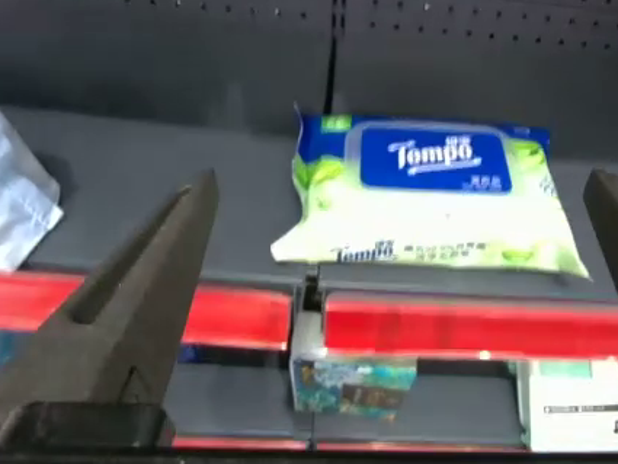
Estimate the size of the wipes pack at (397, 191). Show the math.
Real size ≈ 17.4 cm
Opposite edges: (295, 187), (558, 199)
Apparent size = √((558 - 295)² + (199 - 187)²) = 263 px
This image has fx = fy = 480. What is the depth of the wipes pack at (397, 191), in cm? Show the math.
Distance = focal length × real size / apparent size = 480 × 17.4 / 263 = 31.8 cm
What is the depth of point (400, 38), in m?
0.499
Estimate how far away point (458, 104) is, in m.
0.446
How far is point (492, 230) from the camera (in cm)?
30.3
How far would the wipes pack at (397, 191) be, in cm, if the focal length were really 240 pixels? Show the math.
Distance = focal length × real size / apparent size = 240 × 17.4 / 263 = 15.9 cm
